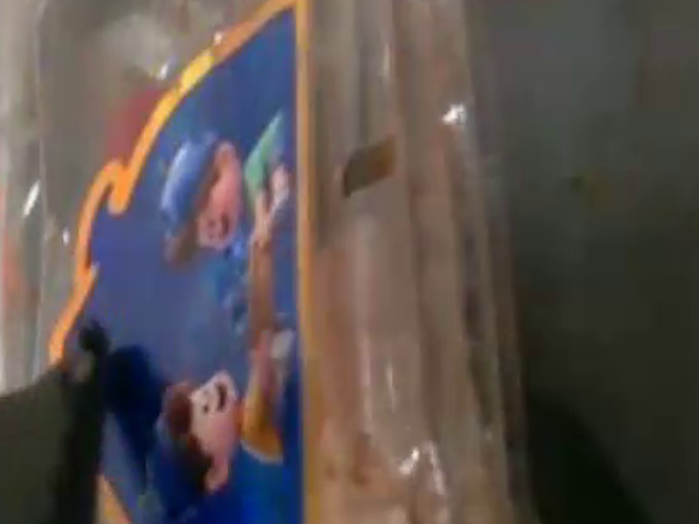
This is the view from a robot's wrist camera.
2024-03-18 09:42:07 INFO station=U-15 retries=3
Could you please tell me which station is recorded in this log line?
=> Station U-15.
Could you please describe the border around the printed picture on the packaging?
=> The picture is edged with a yellow-orange border that is straight on one side and wavy on the other.
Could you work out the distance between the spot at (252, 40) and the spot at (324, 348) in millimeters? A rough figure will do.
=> 42 mm
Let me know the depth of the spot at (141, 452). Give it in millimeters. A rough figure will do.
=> 131 mm
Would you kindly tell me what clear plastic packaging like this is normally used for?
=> Holding and protecting a product.
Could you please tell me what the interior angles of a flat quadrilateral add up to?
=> The interior angles of a flat quadrilateral add up to 360 degrees.
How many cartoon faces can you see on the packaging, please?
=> Two cartoon faces.
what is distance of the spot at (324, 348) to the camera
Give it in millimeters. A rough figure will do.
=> 119 mm
